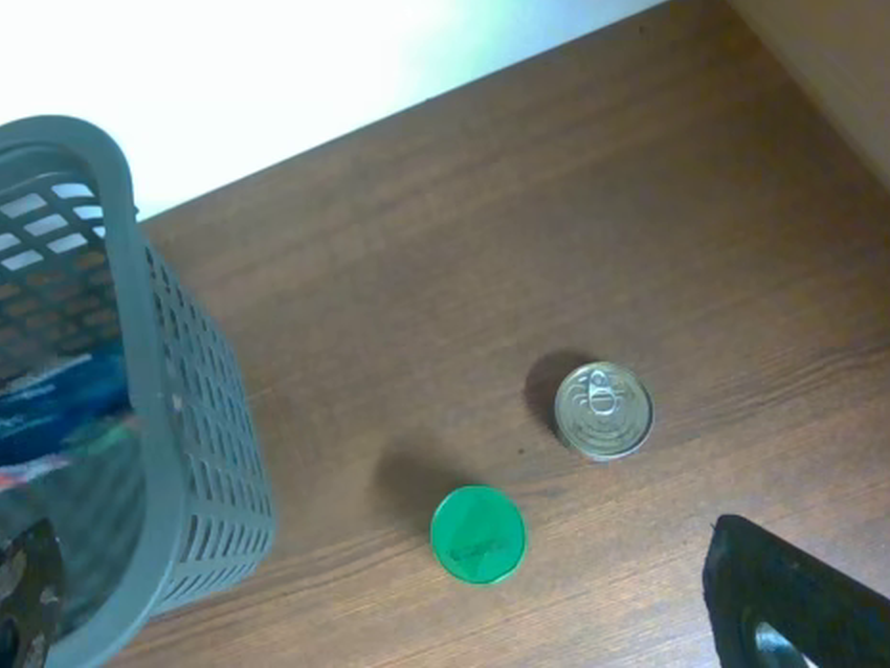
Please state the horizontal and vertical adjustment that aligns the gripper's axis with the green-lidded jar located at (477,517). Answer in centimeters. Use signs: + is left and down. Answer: (-6.0, 23.1)
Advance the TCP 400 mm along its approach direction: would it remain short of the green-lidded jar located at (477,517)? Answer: no
